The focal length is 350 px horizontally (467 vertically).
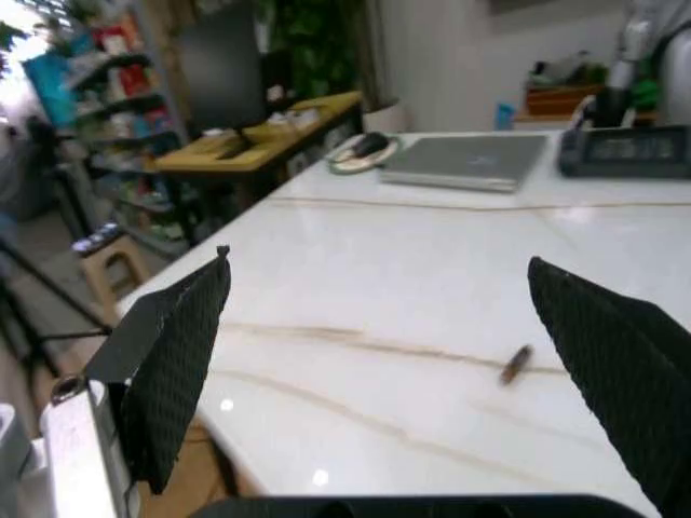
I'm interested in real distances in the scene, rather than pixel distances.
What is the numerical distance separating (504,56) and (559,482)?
2.470 m

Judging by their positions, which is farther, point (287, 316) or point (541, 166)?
point (541, 166)

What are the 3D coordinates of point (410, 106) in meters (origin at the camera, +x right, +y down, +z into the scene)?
(0.581, -0.960, 2.922)

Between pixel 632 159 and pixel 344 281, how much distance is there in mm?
465

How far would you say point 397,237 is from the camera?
617 millimetres

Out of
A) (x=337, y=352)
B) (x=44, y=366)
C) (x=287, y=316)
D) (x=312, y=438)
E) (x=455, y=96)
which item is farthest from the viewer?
(x=455, y=96)

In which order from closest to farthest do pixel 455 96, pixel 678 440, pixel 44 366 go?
1. pixel 678 440
2. pixel 44 366
3. pixel 455 96

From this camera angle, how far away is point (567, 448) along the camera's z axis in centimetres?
29.0

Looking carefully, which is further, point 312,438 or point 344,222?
point 344,222

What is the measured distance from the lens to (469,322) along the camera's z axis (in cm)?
42.6

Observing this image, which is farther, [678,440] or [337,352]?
[337,352]

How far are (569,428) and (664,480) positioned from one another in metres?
0.273

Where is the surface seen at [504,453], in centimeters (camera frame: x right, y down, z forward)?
(14.3, 12.7, 30.3)

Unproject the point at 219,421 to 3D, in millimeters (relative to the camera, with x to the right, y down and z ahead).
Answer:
(-149, 149, 429)

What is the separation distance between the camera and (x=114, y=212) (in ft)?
13.098

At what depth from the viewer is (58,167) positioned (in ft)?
11.790

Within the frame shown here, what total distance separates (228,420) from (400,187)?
0.513 m

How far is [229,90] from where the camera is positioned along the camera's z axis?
148.6 cm

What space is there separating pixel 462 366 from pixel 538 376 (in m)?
0.073

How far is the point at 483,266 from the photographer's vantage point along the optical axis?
49.6cm

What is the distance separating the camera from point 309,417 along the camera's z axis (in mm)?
394

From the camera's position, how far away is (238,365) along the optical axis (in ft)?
1.622

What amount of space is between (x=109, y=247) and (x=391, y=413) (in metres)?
2.464
